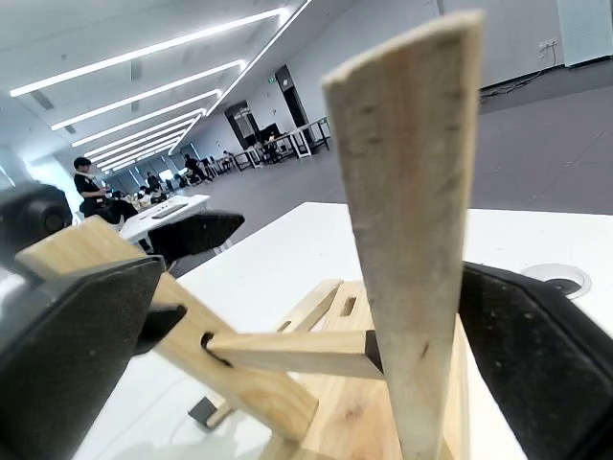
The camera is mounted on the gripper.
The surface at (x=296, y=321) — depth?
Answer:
about 0.272m
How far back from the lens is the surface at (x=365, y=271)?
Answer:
about 0.065m
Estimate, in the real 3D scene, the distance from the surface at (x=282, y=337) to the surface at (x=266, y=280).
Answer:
about 0.383m
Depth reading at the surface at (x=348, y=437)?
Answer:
about 0.205m
